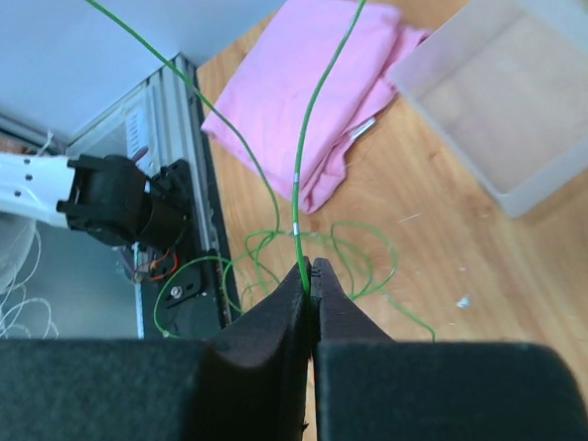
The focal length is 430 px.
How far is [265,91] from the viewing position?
0.536 m

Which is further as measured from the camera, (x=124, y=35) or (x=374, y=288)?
(x=124, y=35)

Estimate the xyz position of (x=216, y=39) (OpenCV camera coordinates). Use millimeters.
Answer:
(-123, -291, 691)

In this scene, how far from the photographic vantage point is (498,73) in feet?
1.291

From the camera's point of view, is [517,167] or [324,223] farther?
[324,223]

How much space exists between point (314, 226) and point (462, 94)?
20.3cm

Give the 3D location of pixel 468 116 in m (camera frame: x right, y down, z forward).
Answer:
(0.169, -0.101, 0.398)

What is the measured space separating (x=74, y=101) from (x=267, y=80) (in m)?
0.393

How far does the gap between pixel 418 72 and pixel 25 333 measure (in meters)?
0.687

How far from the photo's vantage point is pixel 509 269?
0.340 metres

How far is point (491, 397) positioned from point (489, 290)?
351 mm

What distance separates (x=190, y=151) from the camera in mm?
614

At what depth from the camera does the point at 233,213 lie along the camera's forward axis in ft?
1.752

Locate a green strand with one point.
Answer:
[305,123]

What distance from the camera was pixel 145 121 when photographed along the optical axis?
0.704 meters

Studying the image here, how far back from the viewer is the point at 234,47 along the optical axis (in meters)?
0.640

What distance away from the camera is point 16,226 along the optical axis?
791 mm

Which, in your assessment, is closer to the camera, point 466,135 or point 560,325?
point 560,325
